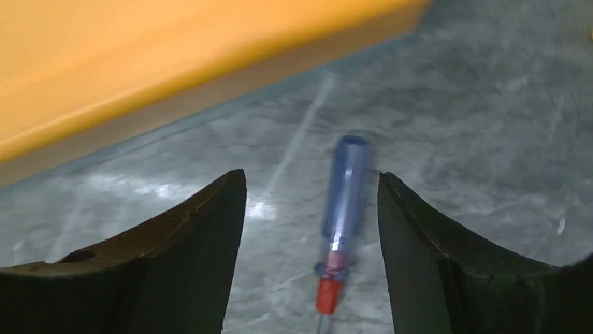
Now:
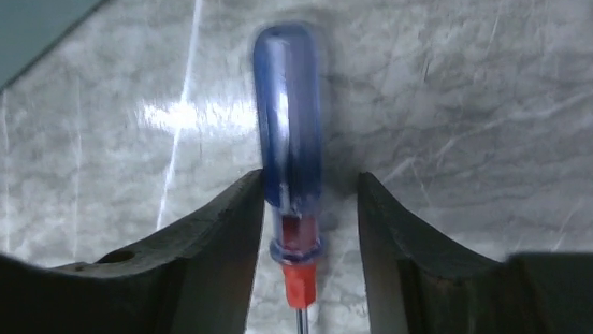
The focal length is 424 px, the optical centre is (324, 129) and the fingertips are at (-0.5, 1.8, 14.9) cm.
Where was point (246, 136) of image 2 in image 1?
[314, 196]
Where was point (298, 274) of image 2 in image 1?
[329, 288]
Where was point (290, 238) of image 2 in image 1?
[330, 262]
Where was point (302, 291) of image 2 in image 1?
[332, 300]
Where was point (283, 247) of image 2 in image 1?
[328, 267]
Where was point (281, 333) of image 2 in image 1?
out of view
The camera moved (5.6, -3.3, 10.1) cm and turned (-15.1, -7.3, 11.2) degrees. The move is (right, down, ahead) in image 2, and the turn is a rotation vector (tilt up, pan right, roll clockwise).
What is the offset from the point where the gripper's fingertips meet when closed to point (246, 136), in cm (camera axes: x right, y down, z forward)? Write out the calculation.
In image 1: (314, 196)
Lens distortion: small
Corrected for the turn = (314, 196) rotated by (15.1, 7.3, -11.2) degrees = (370, 80)
Parallax in x = 370 - 246 = 124 px
Pixels from centre = 370 - 324 = 46 px
Depth = (focal length * move right - pixels from centre * move ahead) / parallax = (424 * 5.6 - 46 * 10.1) / 124 = (2374.4 - 464.6) / 124 = 1909.8 / 124 = 15.4 cm
Right of the camera = (x - centre x) * depth / focal length = (246 - 324) * 15.4 / 424 = -2.8 cm
Down from the camera = (y - centre y) * depth / focal length = (136 - 129) * 15.4 / 424 = 0.3 cm
From the fingertips = (right, down, depth) - fingertips = (-2.8, 0.3, 15.4) - (-0.5, 1.8, 14.9) = (-2.3, -1.5, 0.5) cm
Between the fingers? maybe
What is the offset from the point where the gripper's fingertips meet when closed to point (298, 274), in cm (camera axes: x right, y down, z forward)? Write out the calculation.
In image 1: (329, 288)
Lens distortion: small
Corrected for the turn = (329, 288) rotated by (15.1, 7.3, -11.2) degrees = (400, 162)
Parallax in y = 162 - 274 = -112 px
Pixels from centre = 162 - 129 = 33 px
Depth = (focal length * move down - pixels from centre * move ahead) / parallax = (424 * (-3.3) - 33 * 10.1) / (-112) = (-1399.2 - 333.3) / (-112) = -1732.5 / (-112) = 15.5 cm
Right of the camera = (x - centre x) * depth / focal length = (298 - 324) * 15.5 / 424 = -1.0 cm
Down from the camera = (y - centre y) * depth / focal length = (274 - 129) * 15.5 / 424 = 5.3 cm
From the fingertips = (right, down, depth) - fingertips = (-1.0, 5.3, 15.5) - (-0.5, 1.8, 14.9) = (-0.5, 3.5, 0.6) cm
Between the fingers? no
